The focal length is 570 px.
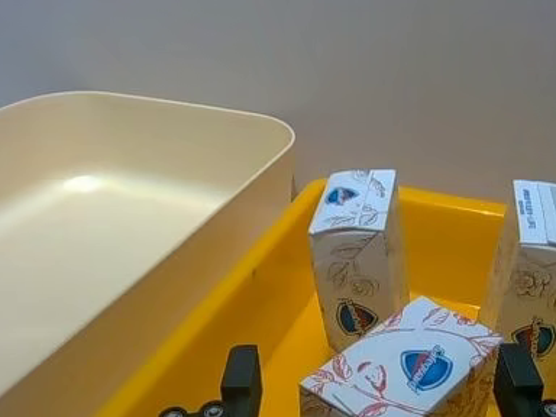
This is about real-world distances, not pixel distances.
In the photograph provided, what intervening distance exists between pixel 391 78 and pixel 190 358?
235mm

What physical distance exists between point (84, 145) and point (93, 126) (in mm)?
20

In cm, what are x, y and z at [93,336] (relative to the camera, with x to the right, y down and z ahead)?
(-7.6, 5.3, 24.1)

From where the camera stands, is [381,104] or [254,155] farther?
[254,155]

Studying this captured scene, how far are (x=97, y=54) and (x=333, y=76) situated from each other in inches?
8.21

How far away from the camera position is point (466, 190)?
393mm

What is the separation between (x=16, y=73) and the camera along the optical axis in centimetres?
54.6

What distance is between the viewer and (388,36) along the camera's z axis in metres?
0.370

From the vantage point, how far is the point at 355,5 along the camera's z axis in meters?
0.371

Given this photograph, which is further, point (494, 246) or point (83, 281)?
point (83, 281)

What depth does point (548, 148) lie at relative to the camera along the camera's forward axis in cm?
35.3

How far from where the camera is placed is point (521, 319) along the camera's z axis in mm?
244

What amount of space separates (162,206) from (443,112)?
0.241m

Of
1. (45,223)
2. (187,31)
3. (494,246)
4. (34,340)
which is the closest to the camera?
(494,246)

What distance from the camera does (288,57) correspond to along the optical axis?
411 millimetres

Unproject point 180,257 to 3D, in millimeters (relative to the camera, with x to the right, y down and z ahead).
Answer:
(-48, 24, 288)

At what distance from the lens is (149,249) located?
1.417ft

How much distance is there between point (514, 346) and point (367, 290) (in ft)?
0.310

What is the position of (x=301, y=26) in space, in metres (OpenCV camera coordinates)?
(0.017, -0.123, 0.396)

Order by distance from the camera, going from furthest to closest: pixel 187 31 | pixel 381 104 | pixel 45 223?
pixel 45 223, pixel 187 31, pixel 381 104

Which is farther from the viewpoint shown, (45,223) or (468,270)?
(45,223)

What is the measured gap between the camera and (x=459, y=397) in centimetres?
16.8

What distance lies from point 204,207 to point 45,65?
19.2 centimetres
